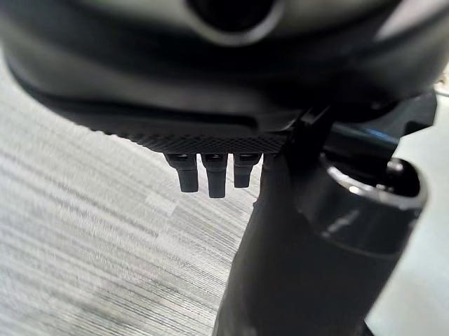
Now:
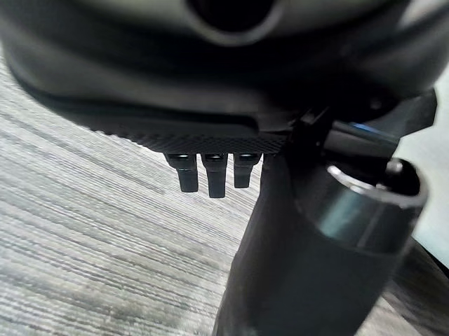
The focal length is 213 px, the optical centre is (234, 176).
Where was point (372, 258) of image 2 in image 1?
on the gripper
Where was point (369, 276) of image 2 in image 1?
on the gripper
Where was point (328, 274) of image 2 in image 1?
on the gripper
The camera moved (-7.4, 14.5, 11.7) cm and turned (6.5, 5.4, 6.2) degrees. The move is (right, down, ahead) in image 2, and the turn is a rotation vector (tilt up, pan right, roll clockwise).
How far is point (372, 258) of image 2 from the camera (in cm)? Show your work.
Match in image 1: it moves with the camera, so can't triangulate
Depth: about 4.3 cm
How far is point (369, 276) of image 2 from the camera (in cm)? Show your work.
Match in image 1: it moves with the camera, so can't triangulate
Depth: about 4.5 cm
